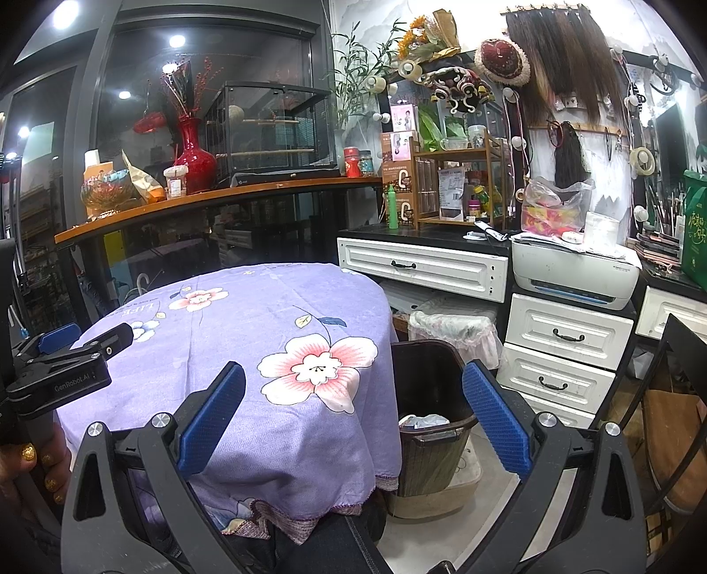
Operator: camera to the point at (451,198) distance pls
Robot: The point at (451,198) sits about 101.1 centimeters away.
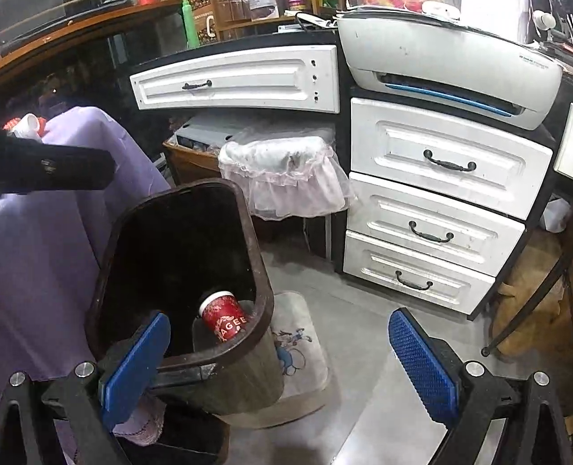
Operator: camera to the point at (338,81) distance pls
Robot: The point at (338,81) sits about 48.4 centimeters away.
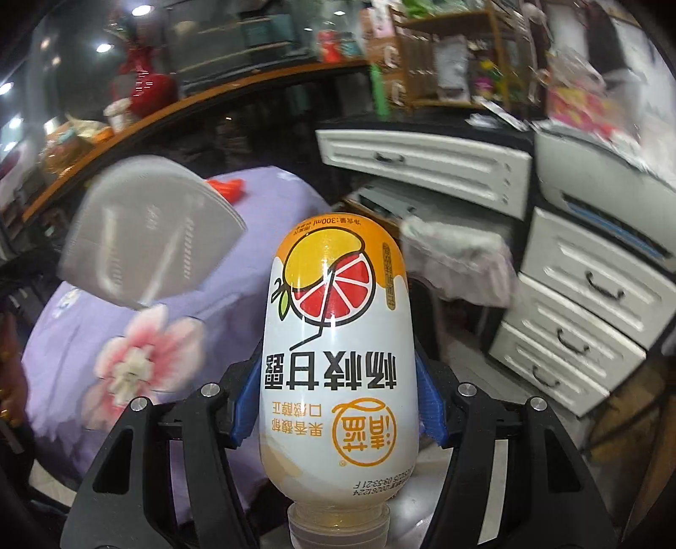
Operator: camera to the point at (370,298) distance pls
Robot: The point at (370,298) sits about 8.6 centimeters away.
